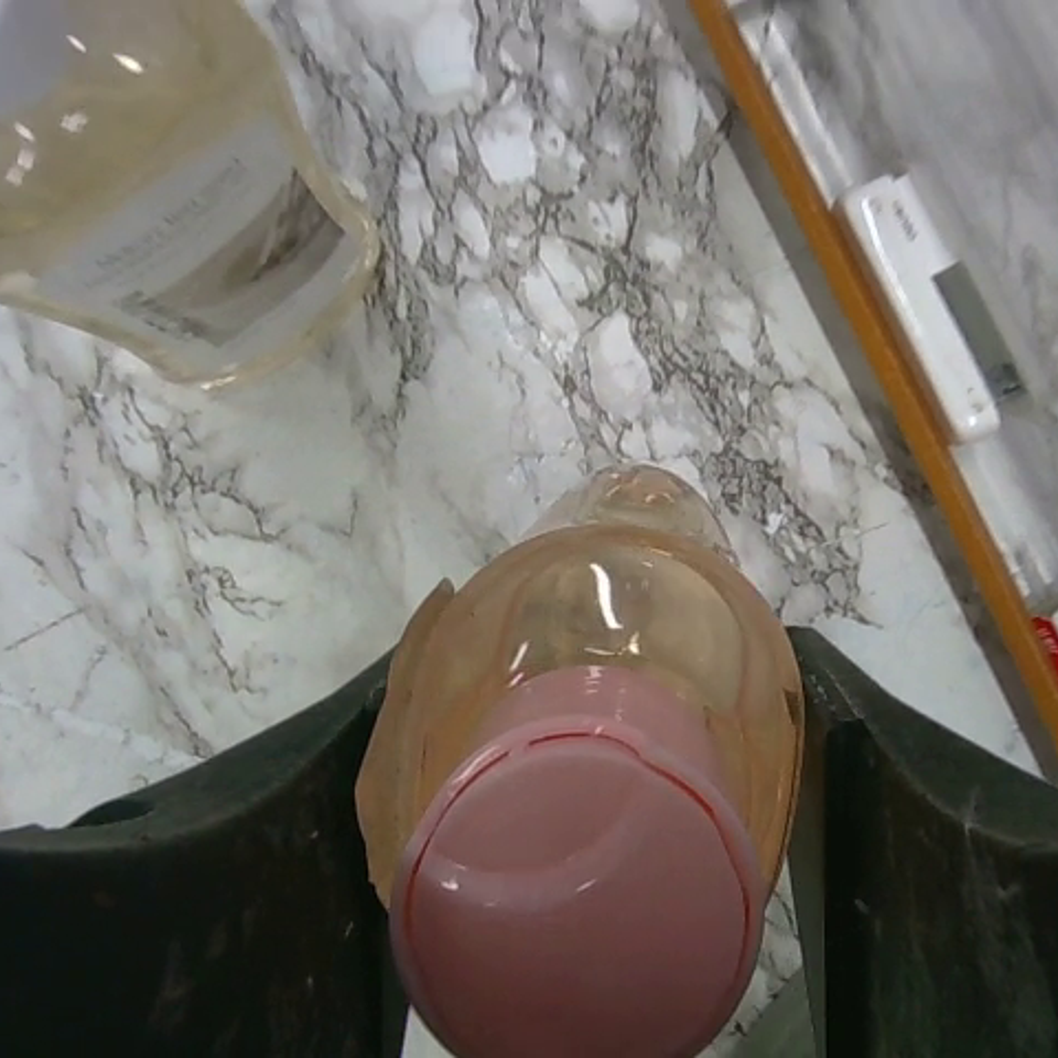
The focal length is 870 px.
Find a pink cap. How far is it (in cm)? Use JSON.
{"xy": [578, 898], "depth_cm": 7.3}
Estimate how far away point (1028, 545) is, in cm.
34.4
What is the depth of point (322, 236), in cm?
26.1
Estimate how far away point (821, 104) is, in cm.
33.9
